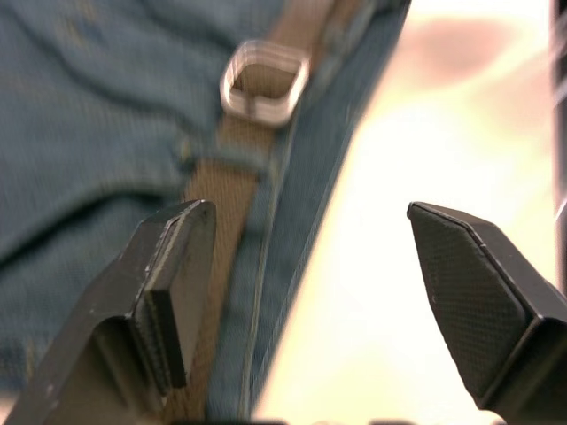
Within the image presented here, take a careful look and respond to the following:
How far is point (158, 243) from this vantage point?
0.222 feet

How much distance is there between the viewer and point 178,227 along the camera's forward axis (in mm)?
72

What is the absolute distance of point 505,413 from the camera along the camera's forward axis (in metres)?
0.065

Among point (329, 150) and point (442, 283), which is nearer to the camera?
point (442, 283)

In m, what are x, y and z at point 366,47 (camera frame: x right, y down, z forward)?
(0.047, -0.091, 0.195)

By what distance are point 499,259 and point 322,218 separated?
0.092m

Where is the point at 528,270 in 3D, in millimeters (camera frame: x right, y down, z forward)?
(45, 11, 63)

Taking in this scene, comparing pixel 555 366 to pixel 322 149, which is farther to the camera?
pixel 322 149

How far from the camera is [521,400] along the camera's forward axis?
6.2cm

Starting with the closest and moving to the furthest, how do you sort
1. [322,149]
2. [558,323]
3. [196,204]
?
[558,323] < [196,204] < [322,149]

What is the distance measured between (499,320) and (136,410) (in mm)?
68

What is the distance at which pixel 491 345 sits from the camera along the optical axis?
6.5 cm

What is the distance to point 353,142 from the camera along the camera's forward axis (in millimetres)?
173

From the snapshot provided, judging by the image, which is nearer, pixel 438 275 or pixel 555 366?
pixel 555 366

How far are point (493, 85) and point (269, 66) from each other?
5.75 inches

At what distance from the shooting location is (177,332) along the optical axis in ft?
0.207

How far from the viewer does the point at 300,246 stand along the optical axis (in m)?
0.143

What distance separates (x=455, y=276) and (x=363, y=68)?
14.6cm

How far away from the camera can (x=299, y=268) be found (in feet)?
0.459

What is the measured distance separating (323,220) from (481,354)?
92 millimetres

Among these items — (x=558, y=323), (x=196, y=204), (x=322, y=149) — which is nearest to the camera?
(x=558, y=323)

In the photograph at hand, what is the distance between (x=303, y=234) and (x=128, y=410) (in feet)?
0.314

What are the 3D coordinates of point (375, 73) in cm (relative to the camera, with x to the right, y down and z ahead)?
(5.1, -7.5, 19.2)
